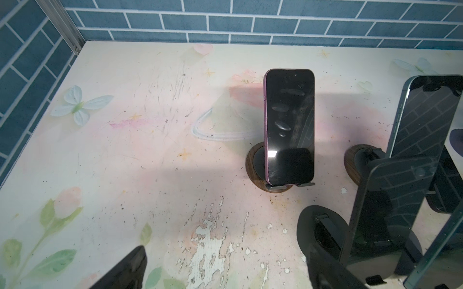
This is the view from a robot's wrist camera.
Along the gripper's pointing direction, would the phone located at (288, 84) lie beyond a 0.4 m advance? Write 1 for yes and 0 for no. 0
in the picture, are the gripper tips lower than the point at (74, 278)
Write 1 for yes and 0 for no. 0
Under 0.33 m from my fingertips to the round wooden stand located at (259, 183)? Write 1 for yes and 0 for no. 1
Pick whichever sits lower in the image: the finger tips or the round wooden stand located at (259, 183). the finger tips
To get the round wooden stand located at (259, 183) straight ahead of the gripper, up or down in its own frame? down
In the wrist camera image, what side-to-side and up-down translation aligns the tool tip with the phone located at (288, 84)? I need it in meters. 0.088 m to the right / 0.072 m up
